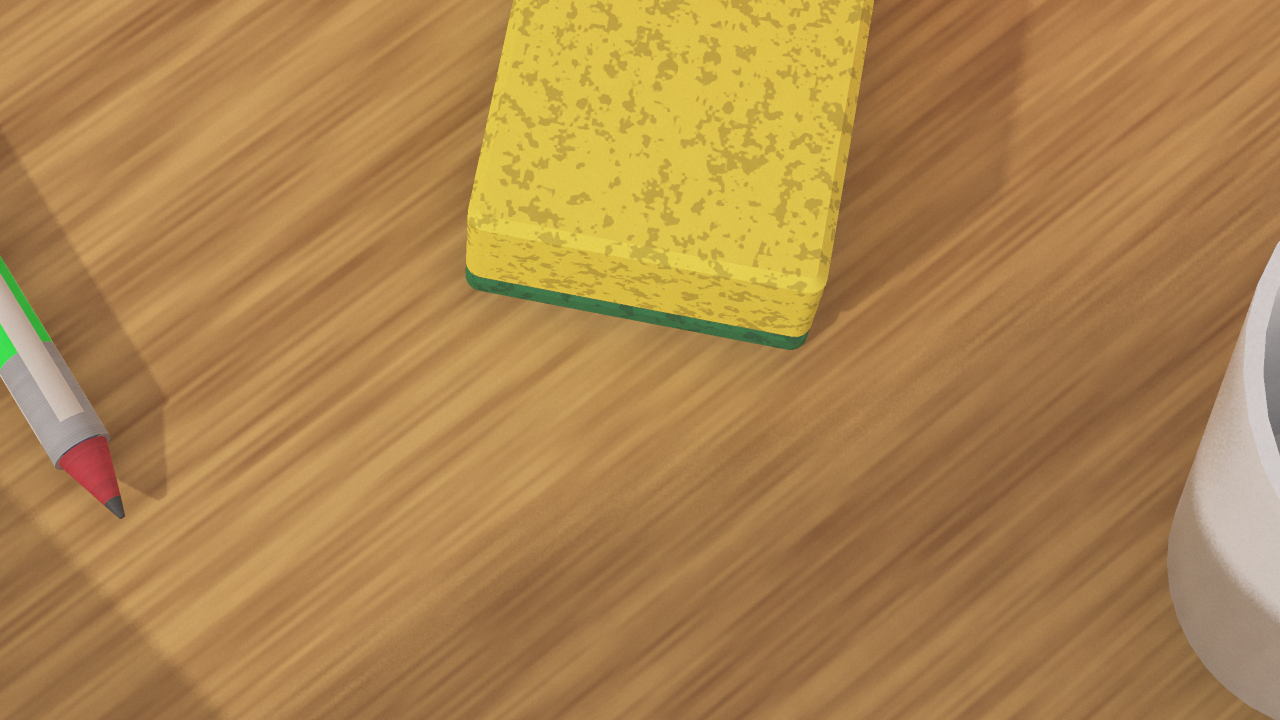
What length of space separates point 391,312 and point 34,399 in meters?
0.07

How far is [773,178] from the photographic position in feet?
1.70

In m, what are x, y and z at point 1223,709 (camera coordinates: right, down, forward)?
(0.103, 0.062, 0.524)

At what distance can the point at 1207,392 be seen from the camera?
544mm

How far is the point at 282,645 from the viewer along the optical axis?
20.32 inches

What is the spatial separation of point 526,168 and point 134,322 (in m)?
0.08

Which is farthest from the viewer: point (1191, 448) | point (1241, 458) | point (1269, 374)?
point (1191, 448)

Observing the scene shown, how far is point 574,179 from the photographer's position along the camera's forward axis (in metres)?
0.52

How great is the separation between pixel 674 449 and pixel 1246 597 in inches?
4.34

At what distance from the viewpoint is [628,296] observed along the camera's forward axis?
1.737 feet

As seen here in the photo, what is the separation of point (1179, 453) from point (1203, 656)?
1.54 inches

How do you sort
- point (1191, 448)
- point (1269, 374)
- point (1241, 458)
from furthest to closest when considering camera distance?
point (1191, 448)
point (1269, 374)
point (1241, 458)

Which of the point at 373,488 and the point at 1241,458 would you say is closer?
the point at 1241,458

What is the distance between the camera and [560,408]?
1.754 feet

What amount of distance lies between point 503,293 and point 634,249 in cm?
3.7

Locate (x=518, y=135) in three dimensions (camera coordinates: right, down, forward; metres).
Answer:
(-0.021, -0.039, 0.517)

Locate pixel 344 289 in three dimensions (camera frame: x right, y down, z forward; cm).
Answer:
(-5.4, -1.3, 53.9)

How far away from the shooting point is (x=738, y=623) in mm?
523

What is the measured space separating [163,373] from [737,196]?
0.11m

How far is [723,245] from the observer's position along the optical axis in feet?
1.68

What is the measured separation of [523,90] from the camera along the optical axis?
0.52m
